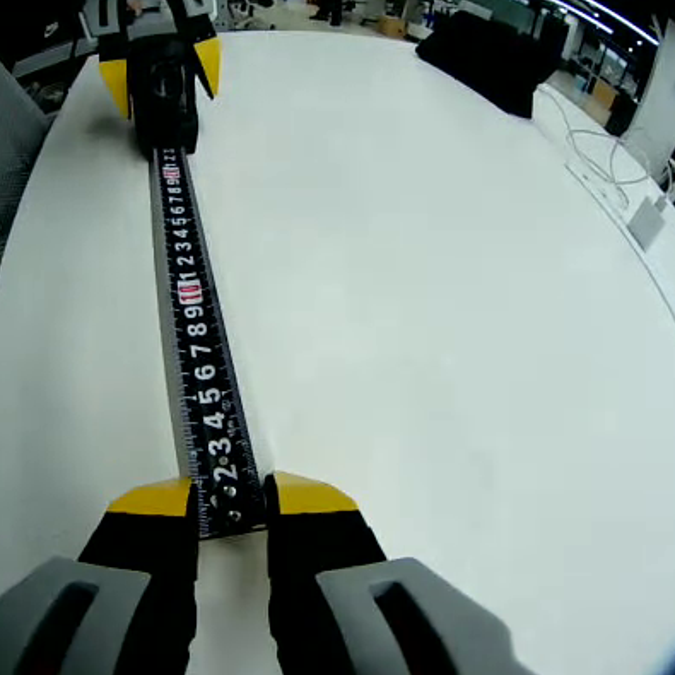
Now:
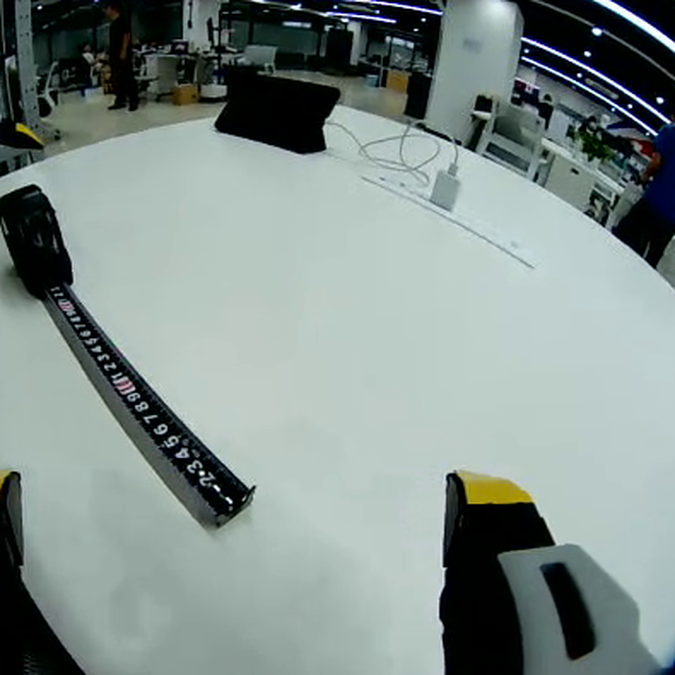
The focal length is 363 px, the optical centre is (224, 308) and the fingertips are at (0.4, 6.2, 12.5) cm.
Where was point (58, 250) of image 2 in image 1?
[186, 109]
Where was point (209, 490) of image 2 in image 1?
[218, 491]
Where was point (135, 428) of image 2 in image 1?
[173, 357]
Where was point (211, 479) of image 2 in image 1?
[230, 475]
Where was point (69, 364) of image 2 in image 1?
[144, 244]
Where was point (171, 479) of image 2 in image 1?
[184, 445]
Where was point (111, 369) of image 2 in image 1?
[185, 265]
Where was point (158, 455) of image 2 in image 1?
[181, 409]
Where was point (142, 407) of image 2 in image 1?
[197, 331]
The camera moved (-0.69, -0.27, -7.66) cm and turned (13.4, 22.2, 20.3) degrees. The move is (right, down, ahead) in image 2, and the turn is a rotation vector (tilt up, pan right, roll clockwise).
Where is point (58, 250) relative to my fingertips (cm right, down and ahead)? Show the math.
In image 1: (186, 109)
Lens distortion: noticeable, but triangulation still works here
With the camera's turn undone = (186, 109) rotated by (-13.4, -22.2, -20.3) degrees = (-17, 238)
Disparity in x = -17 - 58 = -75 px
Pixels from centre = -17 - 224 = -241 px
Depth = (focal length * move right - pixels from centre * move ahead) / disparity = (363 * (-0.69) - (-241) * (-7.66)) / (-75) = (-250.47 - 1846.06) / (-75) = -2096.53 / (-75) = 28.0 cm
Right of the camera: about -13.9 cm
Down from the camera: about -4.9 cm
From the fingertips = (right, down, depth) - fingertips = (-13.9, -4.9, 28.0) - (0.4, 6.2, 12.5) = (-14.3, -11.1, 15.5) cm
Would the fingertips close on that exact spot? no
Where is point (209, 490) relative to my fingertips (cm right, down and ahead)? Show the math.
In image 1: (218, 491)
Lens distortion: noticeable, but triangulation still works here
With the camera's turn undone = (218, 491) rotated by (-13.4, -22.2, -20.3) degrees = (158, 643)
Disparity in y = 643 - 490 = 153 px
Pixels from centre = 643 - 308 = 335 px
Depth = (focal length * move down - pixels from centre * move ahead) / disparity = (363 * (-0.27) - 335 * (-7.66)) / 153 = (-98.01 - (-2566.1)) / 153 = 2468.09 / 153 = 16.1 cm
Right of the camera: about -0.7 cm
Down from the camera: about 8.9 cm
From the fingertips = (right, down, depth) - fingertips = (-0.7, 8.9, 16.1) - (0.4, 6.2, 12.5) = (-1.1, 2.7, 3.6) cm
Would the fingertips close on that exact spot? no
